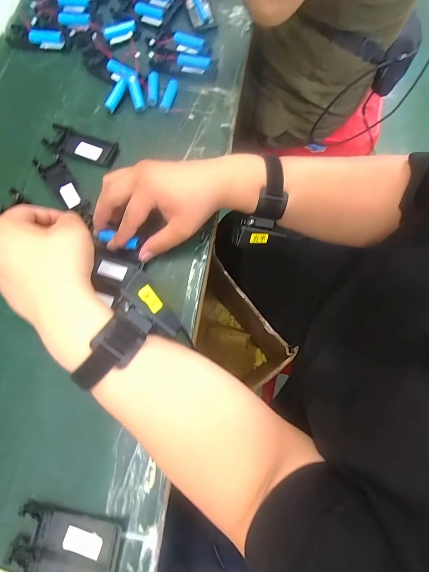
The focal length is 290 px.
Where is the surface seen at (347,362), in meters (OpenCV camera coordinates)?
(0.133, 0.076, 0.295)

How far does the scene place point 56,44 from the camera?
469 millimetres

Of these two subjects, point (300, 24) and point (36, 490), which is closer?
point (36, 490)

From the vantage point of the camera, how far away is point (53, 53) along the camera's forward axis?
0.473 m

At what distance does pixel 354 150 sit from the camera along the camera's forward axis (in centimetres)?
77.0

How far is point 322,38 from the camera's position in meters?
0.535

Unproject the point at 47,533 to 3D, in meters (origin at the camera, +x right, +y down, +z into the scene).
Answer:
(-0.160, 0.237, 0.282)

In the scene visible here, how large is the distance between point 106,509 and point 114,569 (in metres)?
0.048

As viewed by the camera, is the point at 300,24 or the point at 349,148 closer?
the point at 300,24

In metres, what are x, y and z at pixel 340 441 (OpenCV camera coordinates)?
(0.104, 0.129, 0.244)

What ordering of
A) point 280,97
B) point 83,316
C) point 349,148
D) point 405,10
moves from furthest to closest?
point 349,148 > point 280,97 > point 405,10 > point 83,316

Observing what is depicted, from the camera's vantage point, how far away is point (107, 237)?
1.204 feet

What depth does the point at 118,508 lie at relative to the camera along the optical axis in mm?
292

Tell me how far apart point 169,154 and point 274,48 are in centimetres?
37.8

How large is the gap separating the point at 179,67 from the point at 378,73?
0.418 m

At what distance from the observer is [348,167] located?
1.208ft

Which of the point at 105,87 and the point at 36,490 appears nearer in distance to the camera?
the point at 36,490

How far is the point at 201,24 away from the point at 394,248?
46.2 cm

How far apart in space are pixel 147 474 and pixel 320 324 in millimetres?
278

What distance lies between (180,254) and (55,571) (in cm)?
34.1

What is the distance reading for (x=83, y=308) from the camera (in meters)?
0.246

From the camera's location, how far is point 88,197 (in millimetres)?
398

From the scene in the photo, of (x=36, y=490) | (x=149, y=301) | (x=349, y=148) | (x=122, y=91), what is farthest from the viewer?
(x=349, y=148)
